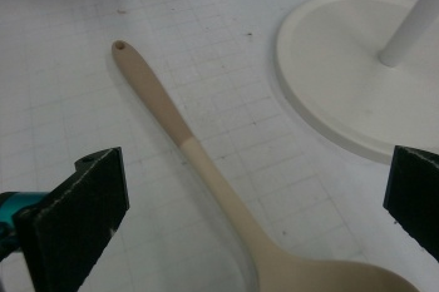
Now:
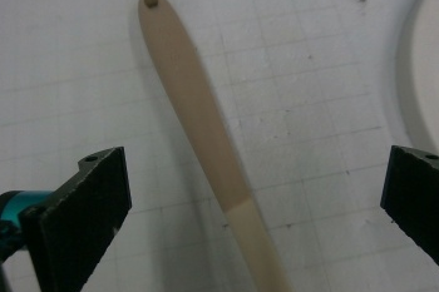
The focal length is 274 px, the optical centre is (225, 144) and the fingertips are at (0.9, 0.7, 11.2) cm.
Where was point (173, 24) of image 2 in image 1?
[136, 56]
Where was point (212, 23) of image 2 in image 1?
[160, 55]
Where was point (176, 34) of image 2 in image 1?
[138, 61]
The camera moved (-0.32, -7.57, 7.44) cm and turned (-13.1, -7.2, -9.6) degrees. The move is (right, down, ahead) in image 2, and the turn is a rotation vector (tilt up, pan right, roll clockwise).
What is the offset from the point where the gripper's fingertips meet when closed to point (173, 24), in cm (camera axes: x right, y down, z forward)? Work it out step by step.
Same point in image 1: (136, 56)
Lens distortion: small
Corrected for the turn = (136, 56) rotated by (13.1, 7.2, 9.6) degrees = (187, -28)
Shift in y = -28 - 24 = -52 px
Pixels from centre = -28 - 144 = -172 px
Depth = (focal length · move down - pixels from centre · move ahead) / shift = (274 · (-7.57) - (-172) · 7.44) / (-52) = (-2074.18 - (-1279.68)) / (-52) = -794.5 / (-52) = 15.3 cm
Right of the camera = (x - centre x) · depth / focal length = (173 - 225) · 15.3 / 274 = -2.9 cm
Down from the camera = (y - centre y) · depth / focal length = (24 - 144) · 15.3 / 274 = -6.7 cm
Offset = (right, down, depth) - fingertips = (-2.9, -6.7, 15.3) - (0.9, 0.7, 11.2) = (-3.8, -7.4, 4.1) cm
Between the fingers? no
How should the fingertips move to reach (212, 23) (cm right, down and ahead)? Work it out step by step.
Same point in image 1: (160, 55)
Lens distortion: small
Corrected for the turn = (160, 55) rotated by (13.1, 7.2, 9.6) degrees = (213, -26)
Shift in y = -26 - 23 = -49 px
Pixels from centre = -26 - 144 = -170 px
Depth = (focal length · move down - pixels from centre · move ahead) / shift = (274 · (-7.57) - (-170) · 7.44) / (-49) = (-2074.18 - (-1264.8)) / (-49) = -809.38 / (-49) = 16.5 cm
Right of the camera = (x - centre x) · depth / focal length = (212 - 225) · 16.5 / 274 = -0.8 cm
Down from the camera = (y - centre y) · depth / focal length = (23 - 144) · 16.5 / 274 = -7.3 cm
Offset = (right, down, depth) - fingertips = (-0.8, -7.3, 16.5) - (0.9, 0.7, 11.2) = (-1.7, -8.0, 5.3) cm
Between the fingers? no
